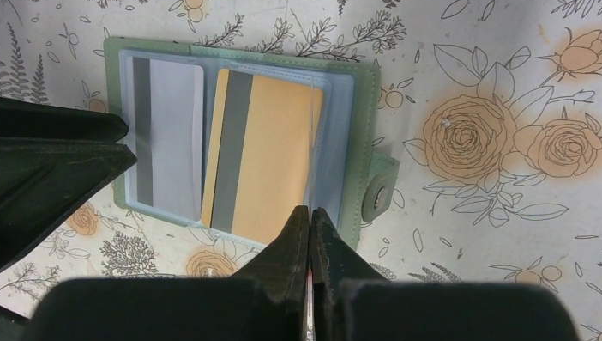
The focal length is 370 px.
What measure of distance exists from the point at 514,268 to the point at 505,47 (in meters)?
0.105

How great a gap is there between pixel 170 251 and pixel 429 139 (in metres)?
0.176

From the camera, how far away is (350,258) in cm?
9.1

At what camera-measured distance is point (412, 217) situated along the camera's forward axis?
187 mm

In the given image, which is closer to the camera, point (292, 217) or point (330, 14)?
point (292, 217)

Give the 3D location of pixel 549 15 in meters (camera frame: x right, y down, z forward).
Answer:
(0.102, -0.063, 0.147)

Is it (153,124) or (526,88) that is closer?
(526,88)

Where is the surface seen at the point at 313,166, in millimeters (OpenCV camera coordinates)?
(6, -2, 183)

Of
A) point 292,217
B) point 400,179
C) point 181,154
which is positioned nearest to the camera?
point 292,217

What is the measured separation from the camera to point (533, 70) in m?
0.154

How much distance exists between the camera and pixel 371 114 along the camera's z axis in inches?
7.02

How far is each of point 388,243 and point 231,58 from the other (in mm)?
126

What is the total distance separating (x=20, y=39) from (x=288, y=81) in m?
0.185

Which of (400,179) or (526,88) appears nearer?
(526,88)

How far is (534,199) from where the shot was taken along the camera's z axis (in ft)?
0.548

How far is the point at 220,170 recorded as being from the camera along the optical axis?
0.200 meters

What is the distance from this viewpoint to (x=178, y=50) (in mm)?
202

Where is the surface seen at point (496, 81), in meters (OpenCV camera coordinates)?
(0.086, -0.039, 0.159)

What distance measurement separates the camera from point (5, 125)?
0.626 feet

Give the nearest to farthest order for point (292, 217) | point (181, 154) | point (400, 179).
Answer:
1. point (292, 217)
2. point (400, 179)
3. point (181, 154)

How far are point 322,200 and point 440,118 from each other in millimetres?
69

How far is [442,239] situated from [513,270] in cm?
3.6

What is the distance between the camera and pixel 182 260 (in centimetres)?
24.3
